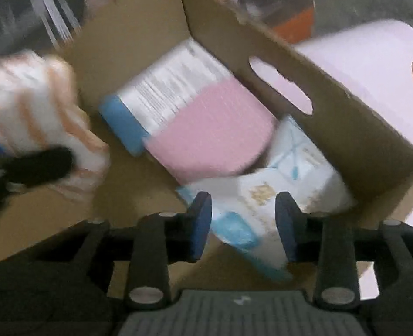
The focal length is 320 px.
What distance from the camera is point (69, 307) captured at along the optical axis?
0.06 meters

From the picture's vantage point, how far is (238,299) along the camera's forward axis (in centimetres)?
6.1

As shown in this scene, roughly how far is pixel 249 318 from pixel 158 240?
1.50 inches

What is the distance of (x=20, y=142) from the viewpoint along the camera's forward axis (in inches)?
6.69

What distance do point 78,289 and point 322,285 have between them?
0.05 metres

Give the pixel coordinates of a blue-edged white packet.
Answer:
[168, 89]

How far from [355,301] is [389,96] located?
0.34 m

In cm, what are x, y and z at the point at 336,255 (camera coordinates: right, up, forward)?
(3.1, -2.2, 7.4)

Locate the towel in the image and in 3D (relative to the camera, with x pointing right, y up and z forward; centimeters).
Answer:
[33, 115], at (-10.1, 2.8, 16.9)

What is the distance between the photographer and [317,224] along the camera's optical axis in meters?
0.10

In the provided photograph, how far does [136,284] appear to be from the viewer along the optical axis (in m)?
0.07

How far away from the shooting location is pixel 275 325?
0.05 meters

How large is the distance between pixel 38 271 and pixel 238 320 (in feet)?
0.15

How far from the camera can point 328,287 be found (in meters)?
0.06

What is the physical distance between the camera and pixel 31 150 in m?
0.18

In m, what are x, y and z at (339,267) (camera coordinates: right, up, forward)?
(0.030, -0.024, 0.069)

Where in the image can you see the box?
(346, 123)
